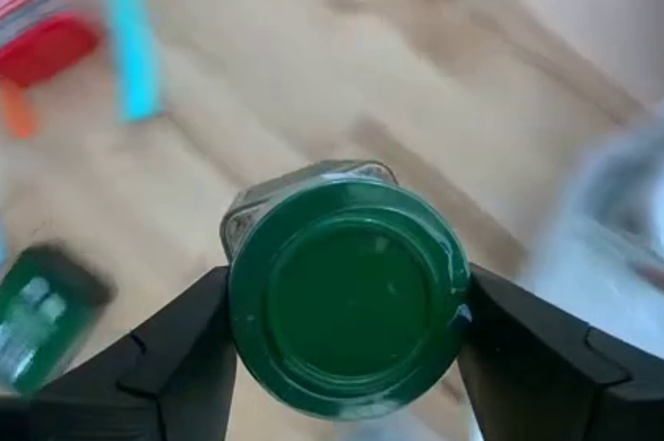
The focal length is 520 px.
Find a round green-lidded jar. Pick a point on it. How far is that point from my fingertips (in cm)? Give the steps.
Where the fingertips would meet: pixel (356, 295), depth ≈ 10.9 cm
Round green-lidded jar: pixel (344, 251), depth ≈ 9.0 cm
Ahead = object depth - fingertip depth = 9.0 - 10.9 = -1.9 cm
Right of the fingertips ≈ -0.4 cm
Down from the fingertips ≈ -1.1 cm
Distance = √(ahead² + right² + down²) = √((-1.9)² + (-0.4)² + (-1.1)²) = 2.2 cm
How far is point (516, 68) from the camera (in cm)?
29.1
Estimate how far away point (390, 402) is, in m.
0.093
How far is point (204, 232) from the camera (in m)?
0.323
